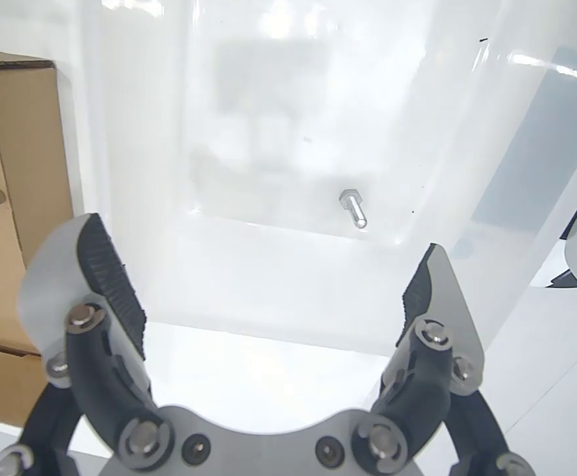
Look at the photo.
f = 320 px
The estimated depth of pixel x=68, y=209 from the camera is 221 mm.
Comparing pixel x=371, y=297 and pixel x=532, y=390, the more distant object is pixel x=532, y=390.
The real-world distance between pixel x=68, y=209 and pixel x=371, y=297 is approximately 250 mm.
In the depth comparison of pixel x=352, y=202 and pixel x=306, y=403, the closer one is pixel x=352, y=202.
